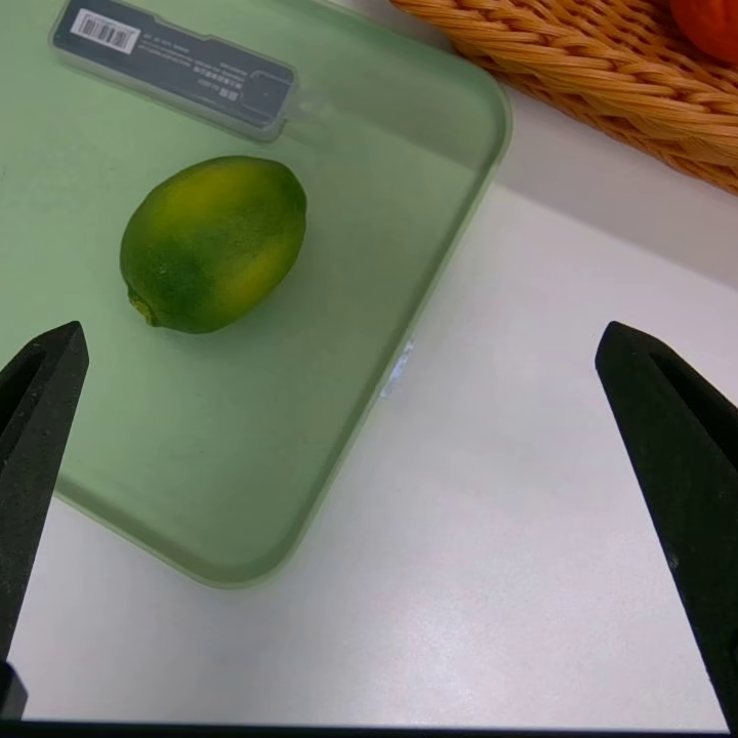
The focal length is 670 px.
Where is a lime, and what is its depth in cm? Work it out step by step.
Location: (215, 229)
Opposite edges: (129, 297), (300, 184)
Apparent span = √((300 - 129)² + (297 - 184)²) = 205 px
Real span ≈ 8.7 cm
Distance from the camera = focal length · real span / apparent span = 670 · 8.7 / 205 = 28.4 cm
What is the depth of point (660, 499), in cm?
9.7
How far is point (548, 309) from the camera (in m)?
0.307
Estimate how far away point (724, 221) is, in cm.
30.4
